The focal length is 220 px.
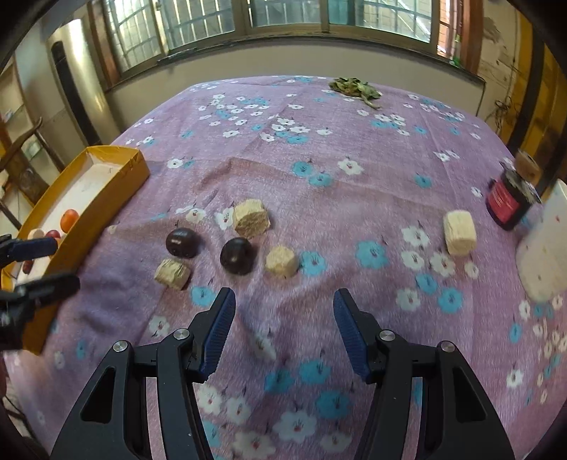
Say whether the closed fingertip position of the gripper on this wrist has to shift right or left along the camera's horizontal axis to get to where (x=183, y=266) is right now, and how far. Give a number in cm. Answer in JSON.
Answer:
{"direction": "left", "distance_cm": 7.4}

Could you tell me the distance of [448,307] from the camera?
0.124m

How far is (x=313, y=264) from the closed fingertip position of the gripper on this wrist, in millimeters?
38

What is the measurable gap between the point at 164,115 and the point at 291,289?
47.9 centimetres

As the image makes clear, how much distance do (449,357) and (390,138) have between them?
0.286 meters

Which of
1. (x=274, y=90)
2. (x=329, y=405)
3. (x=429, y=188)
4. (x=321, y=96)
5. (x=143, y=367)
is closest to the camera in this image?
(x=143, y=367)

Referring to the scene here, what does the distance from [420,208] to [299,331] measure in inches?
6.28

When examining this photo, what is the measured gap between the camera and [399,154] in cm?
23.3

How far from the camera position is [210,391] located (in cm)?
10.8

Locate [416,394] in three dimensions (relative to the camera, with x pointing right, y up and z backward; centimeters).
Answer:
(8.8, -10.3, -9.3)

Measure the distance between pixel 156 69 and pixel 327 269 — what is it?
172.6 cm

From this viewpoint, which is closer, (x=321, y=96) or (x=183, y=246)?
(x=183, y=246)

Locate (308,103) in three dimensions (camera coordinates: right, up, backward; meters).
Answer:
(0.047, 0.237, -0.336)

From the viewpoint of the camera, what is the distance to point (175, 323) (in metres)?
0.137

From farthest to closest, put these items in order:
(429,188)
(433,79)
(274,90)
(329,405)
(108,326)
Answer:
(433,79) > (274,90) > (429,188) > (108,326) > (329,405)

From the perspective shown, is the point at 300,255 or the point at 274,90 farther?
the point at 274,90

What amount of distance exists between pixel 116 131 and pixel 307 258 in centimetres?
207.5

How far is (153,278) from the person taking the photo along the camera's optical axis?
160 mm

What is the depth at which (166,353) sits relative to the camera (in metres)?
0.062

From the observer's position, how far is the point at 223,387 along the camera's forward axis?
0.110 m

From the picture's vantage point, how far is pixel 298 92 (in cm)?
38.1

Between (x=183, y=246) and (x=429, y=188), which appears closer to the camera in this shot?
(x=183, y=246)

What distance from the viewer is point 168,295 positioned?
0.151m

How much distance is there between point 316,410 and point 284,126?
32.2cm

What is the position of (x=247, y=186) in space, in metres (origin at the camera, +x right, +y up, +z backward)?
(-0.034, 0.049, -0.209)

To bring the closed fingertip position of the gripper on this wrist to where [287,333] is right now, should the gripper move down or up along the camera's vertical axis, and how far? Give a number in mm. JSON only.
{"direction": "down", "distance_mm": 26}

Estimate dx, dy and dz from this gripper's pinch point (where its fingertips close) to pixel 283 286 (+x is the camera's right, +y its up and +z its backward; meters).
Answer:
(0.000, 0.002, -0.018)
